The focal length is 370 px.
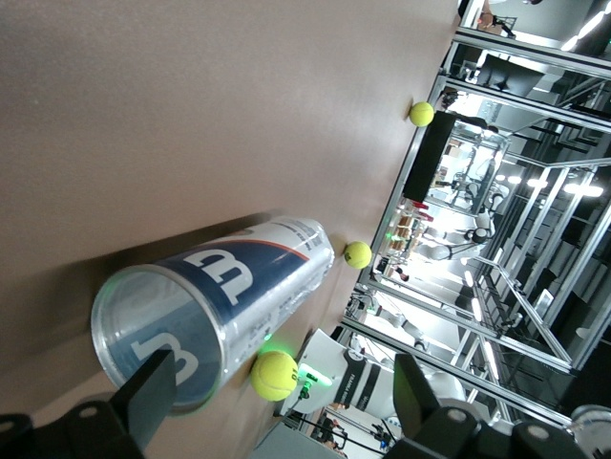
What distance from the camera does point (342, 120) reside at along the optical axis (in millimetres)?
460

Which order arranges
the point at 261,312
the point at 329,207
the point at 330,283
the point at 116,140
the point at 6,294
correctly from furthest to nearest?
the point at 330,283 → the point at 329,207 → the point at 261,312 → the point at 116,140 → the point at 6,294

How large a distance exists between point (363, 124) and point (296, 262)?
37.9 centimetres

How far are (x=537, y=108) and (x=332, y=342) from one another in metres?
1.648

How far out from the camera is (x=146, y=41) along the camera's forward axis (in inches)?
5.94

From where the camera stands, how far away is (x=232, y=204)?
0.274 m

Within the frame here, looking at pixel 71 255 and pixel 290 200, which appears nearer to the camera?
pixel 71 255

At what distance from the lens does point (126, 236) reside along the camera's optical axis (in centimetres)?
18.3

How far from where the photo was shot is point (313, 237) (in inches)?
11.82

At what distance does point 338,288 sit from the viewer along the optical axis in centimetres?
107.0

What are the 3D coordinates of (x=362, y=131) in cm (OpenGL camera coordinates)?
(8.6, 16.2, -58.8)

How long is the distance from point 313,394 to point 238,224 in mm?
686

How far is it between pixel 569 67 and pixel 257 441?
1565 mm

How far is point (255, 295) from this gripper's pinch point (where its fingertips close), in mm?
54

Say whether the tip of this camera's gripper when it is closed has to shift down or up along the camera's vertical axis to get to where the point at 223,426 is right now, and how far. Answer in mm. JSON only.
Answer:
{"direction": "down", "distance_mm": 195}

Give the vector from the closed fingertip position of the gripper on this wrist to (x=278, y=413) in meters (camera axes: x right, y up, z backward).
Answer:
(-0.061, -0.360, -0.701)

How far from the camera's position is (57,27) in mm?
118

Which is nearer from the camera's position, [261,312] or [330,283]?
[261,312]

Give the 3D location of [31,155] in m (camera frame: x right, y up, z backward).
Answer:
(-0.095, 0.027, -0.125)

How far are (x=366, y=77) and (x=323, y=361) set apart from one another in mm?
628

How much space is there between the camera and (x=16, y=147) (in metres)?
0.120

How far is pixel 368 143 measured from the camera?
67.7 cm

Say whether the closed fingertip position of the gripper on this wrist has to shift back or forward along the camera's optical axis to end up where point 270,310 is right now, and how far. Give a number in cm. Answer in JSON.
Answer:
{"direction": "forward", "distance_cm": 5.6}

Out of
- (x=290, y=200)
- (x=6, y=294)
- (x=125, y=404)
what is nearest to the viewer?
(x=125, y=404)

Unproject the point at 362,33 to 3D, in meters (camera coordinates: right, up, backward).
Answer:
(0.059, 0.219, -0.404)

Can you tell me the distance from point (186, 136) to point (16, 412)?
14.9 centimetres

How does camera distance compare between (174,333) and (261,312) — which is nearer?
(174,333)
